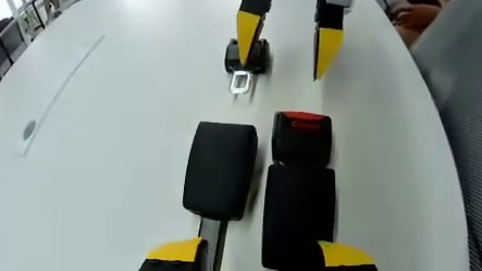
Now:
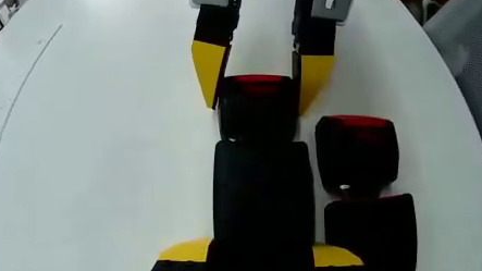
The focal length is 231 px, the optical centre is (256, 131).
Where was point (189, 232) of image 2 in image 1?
[177, 181]
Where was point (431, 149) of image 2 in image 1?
[387, 148]
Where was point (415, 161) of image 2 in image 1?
[366, 155]
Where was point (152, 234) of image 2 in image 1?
[152, 180]
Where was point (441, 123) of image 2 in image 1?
[404, 129]
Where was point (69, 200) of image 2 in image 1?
[98, 156]
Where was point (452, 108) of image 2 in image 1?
[421, 117]
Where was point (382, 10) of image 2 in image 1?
[372, 34]
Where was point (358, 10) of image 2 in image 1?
[347, 34]
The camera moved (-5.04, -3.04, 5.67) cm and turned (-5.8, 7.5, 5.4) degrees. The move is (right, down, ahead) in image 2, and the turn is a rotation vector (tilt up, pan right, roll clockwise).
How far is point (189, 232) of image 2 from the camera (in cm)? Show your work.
In image 1: (177, 181)
Lens distortion: too large to triangulate
Depth by eye ≈ 13.0 cm
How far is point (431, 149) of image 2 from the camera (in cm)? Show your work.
In image 1: (387, 148)
Lens distortion: too large to triangulate
Depth by eye ≈ 15.7 cm
